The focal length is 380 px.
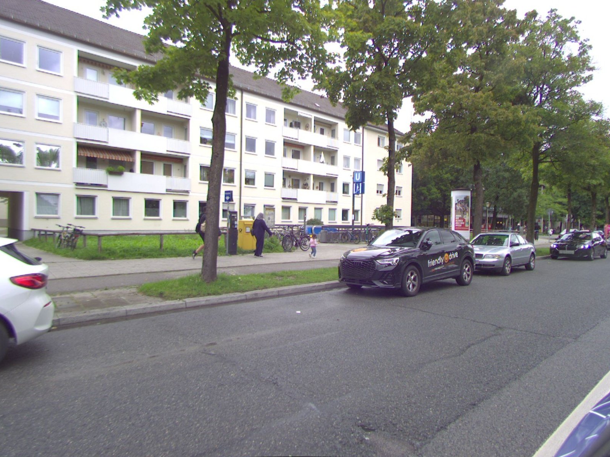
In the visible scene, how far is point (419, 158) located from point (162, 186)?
62.9 feet

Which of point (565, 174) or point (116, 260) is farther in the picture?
point (565, 174)

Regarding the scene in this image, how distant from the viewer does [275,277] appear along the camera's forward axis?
9.94 metres

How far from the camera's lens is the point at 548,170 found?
26786 millimetres

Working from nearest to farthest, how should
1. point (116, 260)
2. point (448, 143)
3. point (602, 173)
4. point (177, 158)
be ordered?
1. point (116, 260)
2. point (448, 143)
3. point (602, 173)
4. point (177, 158)

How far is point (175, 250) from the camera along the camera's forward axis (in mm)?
13776

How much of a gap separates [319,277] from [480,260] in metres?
5.81

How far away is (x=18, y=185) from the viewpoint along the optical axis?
22.5 meters

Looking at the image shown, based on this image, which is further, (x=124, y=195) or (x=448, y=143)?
(x=124, y=195)

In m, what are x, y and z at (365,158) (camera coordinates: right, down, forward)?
(7.22, -7.99, 45.13)

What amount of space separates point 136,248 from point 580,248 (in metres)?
20.5

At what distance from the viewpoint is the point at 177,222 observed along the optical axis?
2933 centimetres

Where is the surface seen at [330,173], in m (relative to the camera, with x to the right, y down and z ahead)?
(2.91, -6.02, 42.78)

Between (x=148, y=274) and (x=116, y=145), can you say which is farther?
(x=116, y=145)

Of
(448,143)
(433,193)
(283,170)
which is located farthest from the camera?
(433,193)

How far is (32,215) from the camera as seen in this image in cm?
2297

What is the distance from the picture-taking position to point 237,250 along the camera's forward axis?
15.0m

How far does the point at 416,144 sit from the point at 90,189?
21.0 meters

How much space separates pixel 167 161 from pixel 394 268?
26138 millimetres

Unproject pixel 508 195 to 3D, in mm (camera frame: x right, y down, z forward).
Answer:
(27780, -4410, 52398)

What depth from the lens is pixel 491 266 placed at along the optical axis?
1234cm

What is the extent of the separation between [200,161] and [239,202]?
4890 millimetres

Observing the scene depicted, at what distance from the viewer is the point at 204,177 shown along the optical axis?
31.2 meters
